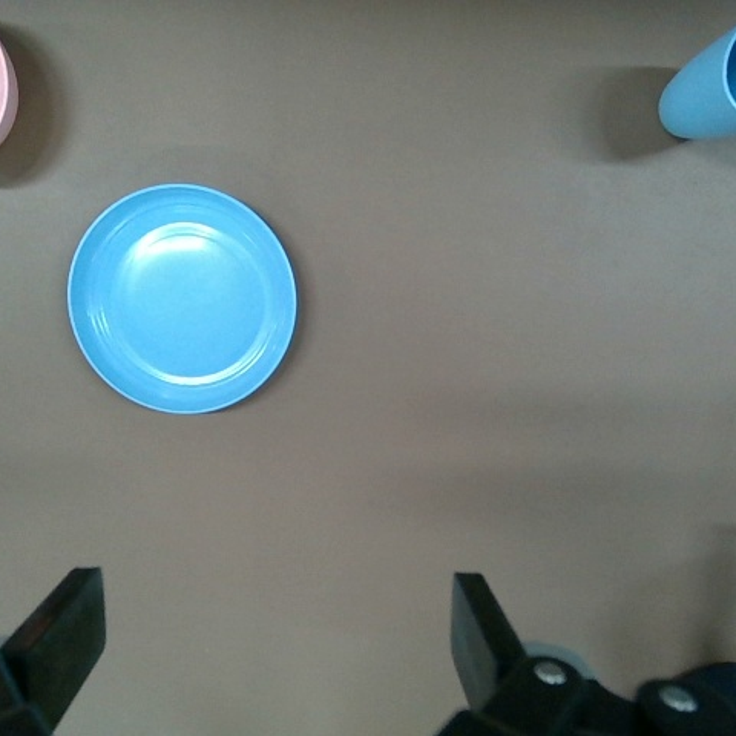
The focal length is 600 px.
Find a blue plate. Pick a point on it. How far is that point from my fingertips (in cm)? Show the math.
Where the fingertips would meet: at (283, 586), depth ~ 16.4 cm
Blue plate: at (181, 287), depth ~ 53.4 cm
Ahead = object depth - fingertip depth = 53.4 - 16.4 = 37.0 cm
Right of the fingertips ~ -11.6 cm
Down from the fingertips ~ -13.4 cm
Distance = sqrt(ahead**2 + right**2 + down**2) = sqrt(37.0**2 + (-11.6)**2 + (-13.4)**2) = 41.0 cm
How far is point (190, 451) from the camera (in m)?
0.564
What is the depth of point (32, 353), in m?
0.549
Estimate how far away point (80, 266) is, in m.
0.516
